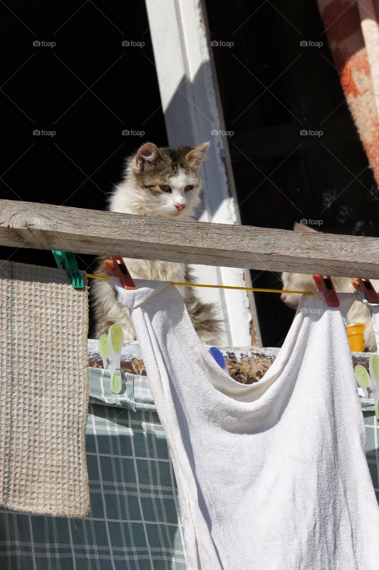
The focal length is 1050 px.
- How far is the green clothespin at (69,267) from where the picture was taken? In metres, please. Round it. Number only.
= 1.6
